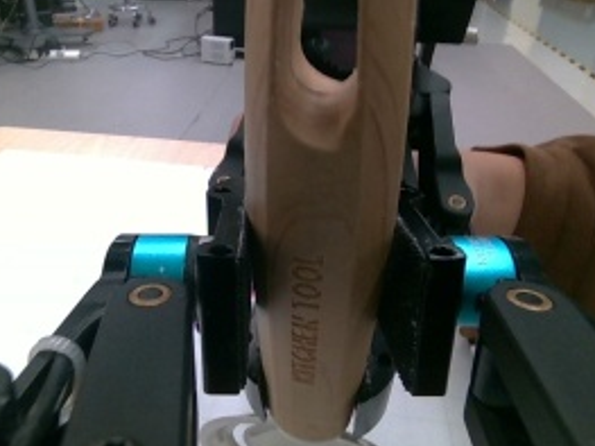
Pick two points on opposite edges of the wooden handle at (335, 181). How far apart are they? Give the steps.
Actual size ≈ 2.5 cm
Edge pixels: (248, 180), (400, 182)
Apparent size = sqrt((400 - 248)^2 + (182 - 180)^2) = 152 px
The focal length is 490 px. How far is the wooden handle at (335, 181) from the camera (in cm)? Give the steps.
Distance = focal length * actual size / apparent size = 490 * 2.5 / 152 = 8.1 cm
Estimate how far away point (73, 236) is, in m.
0.452
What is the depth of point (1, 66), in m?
2.935
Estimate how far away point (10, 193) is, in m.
0.512
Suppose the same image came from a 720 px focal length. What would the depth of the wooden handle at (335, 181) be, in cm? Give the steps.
Distance = focal length * actual size / apparent size = 720 * 2.5 / 152 = 11.8 cm
